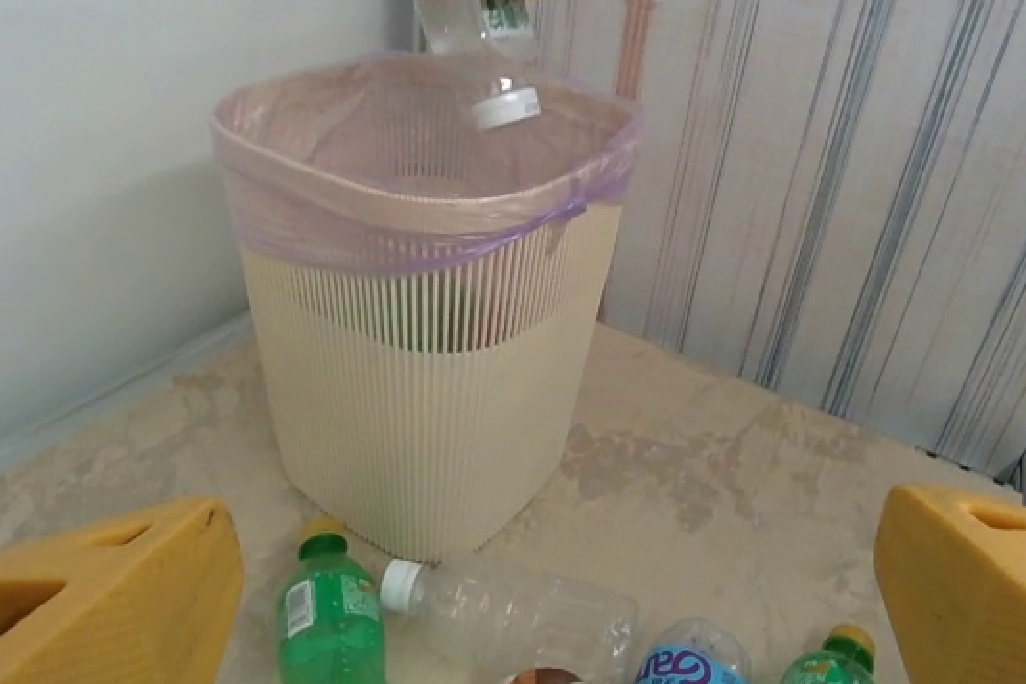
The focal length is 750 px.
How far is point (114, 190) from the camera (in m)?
0.69
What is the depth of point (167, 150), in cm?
71.9
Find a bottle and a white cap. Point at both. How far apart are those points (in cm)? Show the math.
Bottle: pixel (332, 652), depth ≈ 41.9 cm
White cap: pixel (401, 575), depth ≈ 47.9 cm
Offset in the image plane ≈ 3.3 cm
Depth offset = 47.9 - 41.9 = 6.0 cm
Distance = √(offset in the image plane² + depth offset²) = √(3.3² + 6.0²) = 6.8 cm
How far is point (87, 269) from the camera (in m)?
0.69
